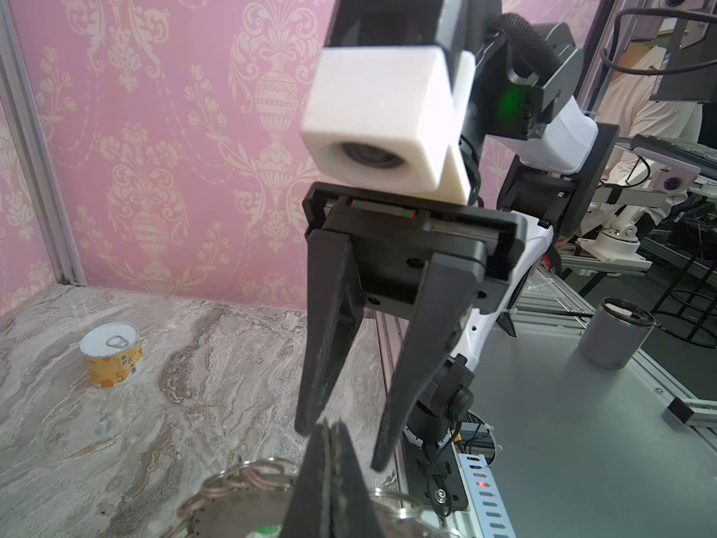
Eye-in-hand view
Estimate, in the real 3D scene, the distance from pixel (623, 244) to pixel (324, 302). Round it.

131 cm

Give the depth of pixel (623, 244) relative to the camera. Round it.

111 cm

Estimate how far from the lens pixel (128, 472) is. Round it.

36 cm

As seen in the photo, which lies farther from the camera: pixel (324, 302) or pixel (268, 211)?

pixel (268, 211)

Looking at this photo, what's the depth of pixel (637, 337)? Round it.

63 cm

